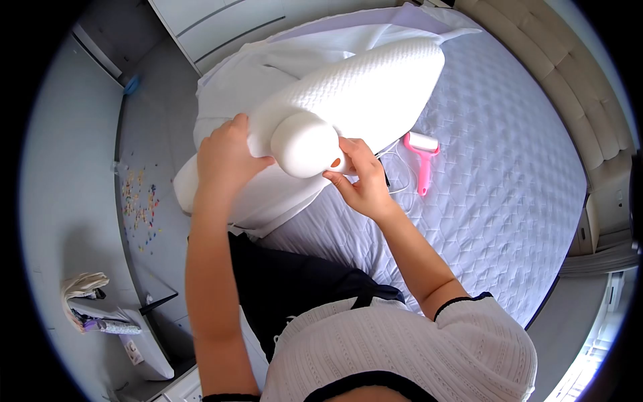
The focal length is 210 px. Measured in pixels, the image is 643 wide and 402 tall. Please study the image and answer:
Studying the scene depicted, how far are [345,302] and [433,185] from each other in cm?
42.4

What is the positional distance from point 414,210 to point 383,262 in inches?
6.70

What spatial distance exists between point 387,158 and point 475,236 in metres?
0.38

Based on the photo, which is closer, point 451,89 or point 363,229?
point 363,229

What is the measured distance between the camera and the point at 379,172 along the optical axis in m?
0.28

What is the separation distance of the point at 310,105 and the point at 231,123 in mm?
109

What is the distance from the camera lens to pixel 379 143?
0.57m

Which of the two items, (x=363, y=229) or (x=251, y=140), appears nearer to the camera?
(x=251, y=140)

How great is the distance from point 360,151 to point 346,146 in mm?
19

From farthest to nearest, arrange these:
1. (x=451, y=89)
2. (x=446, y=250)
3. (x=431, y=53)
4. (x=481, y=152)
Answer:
(x=451, y=89), (x=481, y=152), (x=446, y=250), (x=431, y=53)

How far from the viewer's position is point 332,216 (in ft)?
1.80

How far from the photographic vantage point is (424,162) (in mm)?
553

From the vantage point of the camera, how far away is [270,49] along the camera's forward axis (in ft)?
1.88

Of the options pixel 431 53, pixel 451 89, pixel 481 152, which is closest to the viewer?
pixel 431 53

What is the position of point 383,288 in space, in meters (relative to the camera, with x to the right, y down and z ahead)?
(0.114, 0.191, 0.419)

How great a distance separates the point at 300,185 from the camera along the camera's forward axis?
0.42 metres

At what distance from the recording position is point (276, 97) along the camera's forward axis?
0.25 meters

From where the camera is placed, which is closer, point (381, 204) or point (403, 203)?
point (381, 204)

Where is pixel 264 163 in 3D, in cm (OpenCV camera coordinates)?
(-9.9, -5.8, 28.7)

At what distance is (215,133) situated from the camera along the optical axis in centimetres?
22.7

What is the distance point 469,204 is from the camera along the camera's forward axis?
563 millimetres

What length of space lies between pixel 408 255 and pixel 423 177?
318mm

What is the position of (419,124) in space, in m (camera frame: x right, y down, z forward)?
(0.299, -0.268, 0.620)
